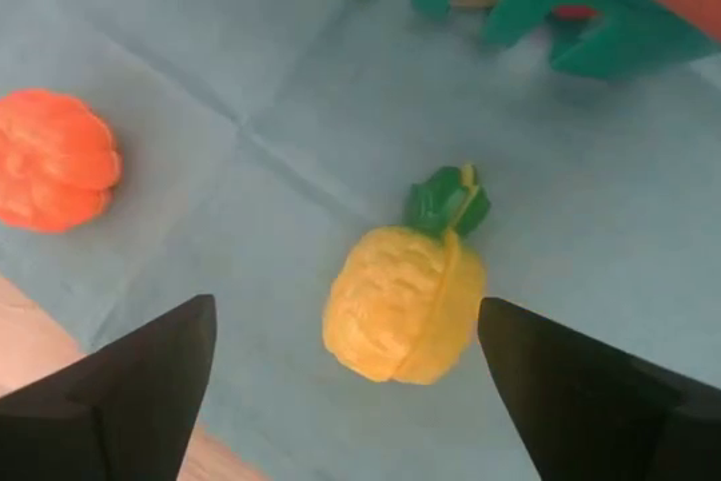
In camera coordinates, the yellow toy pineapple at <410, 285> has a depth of 5.2 in.
